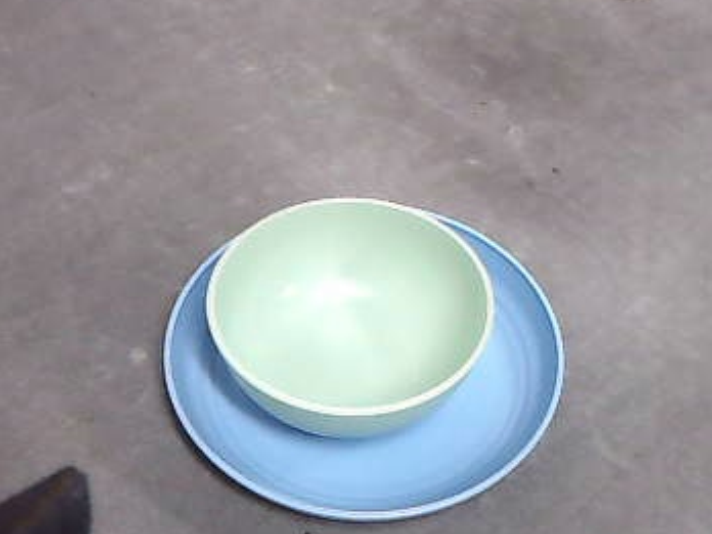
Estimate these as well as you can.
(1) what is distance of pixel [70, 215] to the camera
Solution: 0.559m
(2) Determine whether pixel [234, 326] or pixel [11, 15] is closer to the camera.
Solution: pixel [234, 326]
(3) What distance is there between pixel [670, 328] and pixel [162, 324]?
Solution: 0.280m
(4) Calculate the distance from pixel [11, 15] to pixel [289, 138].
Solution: 0.238m
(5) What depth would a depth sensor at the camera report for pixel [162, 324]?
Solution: 0.507m
